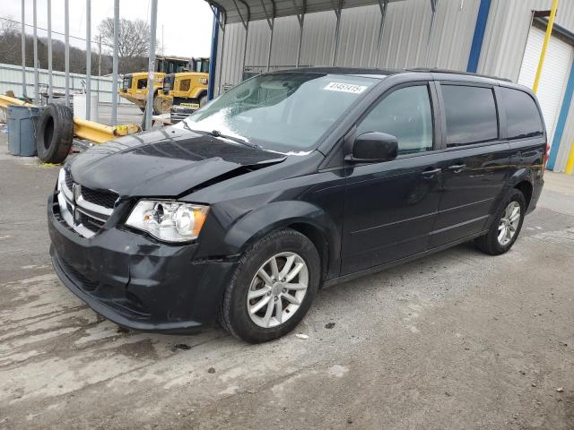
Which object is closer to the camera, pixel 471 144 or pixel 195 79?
pixel 471 144

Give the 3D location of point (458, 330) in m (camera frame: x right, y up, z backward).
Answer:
(1.28, -0.86, -3.50)

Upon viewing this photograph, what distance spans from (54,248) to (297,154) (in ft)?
5.73

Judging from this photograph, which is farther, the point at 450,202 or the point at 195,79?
the point at 195,79

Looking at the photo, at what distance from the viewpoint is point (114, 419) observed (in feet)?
7.48

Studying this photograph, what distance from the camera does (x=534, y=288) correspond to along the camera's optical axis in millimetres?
4500

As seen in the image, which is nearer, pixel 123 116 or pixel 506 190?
pixel 506 190

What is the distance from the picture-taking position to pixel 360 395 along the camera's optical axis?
2.63 meters

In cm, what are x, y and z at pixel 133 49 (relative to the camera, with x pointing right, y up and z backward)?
(-1515, 1630, -4628)

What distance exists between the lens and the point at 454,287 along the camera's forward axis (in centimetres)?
432

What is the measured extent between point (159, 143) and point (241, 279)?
1255mm

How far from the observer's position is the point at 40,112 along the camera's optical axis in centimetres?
888

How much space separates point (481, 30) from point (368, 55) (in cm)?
273

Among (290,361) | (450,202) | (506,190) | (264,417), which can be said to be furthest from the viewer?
(506,190)

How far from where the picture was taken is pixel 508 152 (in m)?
4.65

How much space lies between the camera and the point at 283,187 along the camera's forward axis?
286cm

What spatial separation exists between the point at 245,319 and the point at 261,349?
0.29 m

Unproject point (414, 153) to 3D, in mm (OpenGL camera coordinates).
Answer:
(999, 480, -3674)

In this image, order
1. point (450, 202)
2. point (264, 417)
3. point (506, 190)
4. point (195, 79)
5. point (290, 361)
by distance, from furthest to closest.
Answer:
point (195, 79)
point (506, 190)
point (450, 202)
point (290, 361)
point (264, 417)

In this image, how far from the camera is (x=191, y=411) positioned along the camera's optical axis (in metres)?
2.38

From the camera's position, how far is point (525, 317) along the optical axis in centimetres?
384

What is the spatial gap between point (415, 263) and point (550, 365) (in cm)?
181

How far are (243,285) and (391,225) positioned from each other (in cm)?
138
